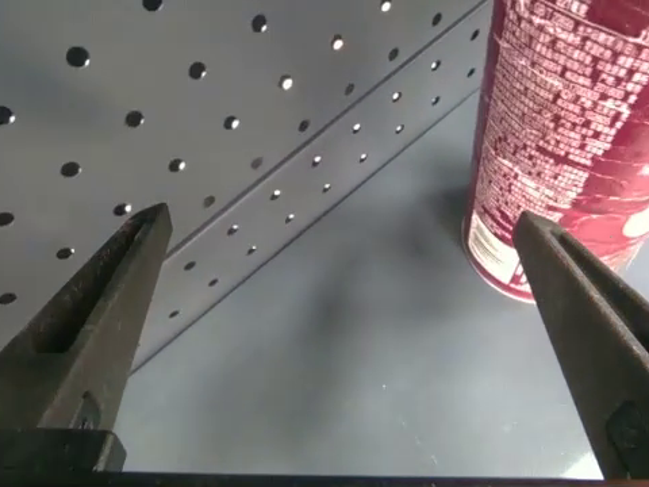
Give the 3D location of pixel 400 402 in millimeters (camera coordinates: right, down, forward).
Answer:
(33, 69, 193)

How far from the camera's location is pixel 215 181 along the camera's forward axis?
0.620ft

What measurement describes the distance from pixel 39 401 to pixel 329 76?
16.0cm

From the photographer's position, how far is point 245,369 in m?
0.212

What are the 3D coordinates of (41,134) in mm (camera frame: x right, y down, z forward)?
(-86, -33, 132)

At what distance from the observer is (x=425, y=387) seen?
0.634 feet

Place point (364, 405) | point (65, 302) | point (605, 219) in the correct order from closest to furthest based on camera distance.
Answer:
point (65, 302)
point (605, 219)
point (364, 405)

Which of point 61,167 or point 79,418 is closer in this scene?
point 79,418

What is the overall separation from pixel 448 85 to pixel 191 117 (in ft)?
0.465

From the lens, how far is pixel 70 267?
17.1 cm

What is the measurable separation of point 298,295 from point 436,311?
6.7cm

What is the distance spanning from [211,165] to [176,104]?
0.108 ft

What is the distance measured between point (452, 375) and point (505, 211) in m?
0.073

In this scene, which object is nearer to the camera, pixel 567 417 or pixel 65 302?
pixel 65 302

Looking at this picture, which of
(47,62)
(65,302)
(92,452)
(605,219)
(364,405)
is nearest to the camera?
(92,452)

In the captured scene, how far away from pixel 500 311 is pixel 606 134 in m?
0.096

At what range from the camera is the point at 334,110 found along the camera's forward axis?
201 millimetres

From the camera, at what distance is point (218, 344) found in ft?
0.722

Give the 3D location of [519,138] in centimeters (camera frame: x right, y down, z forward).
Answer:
(6.3, -3.4, 14.6)

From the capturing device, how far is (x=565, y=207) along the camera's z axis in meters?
0.156

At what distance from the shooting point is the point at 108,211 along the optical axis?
16.5 centimetres

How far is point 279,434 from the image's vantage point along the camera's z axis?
19.6cm

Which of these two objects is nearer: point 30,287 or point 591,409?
point 591,409
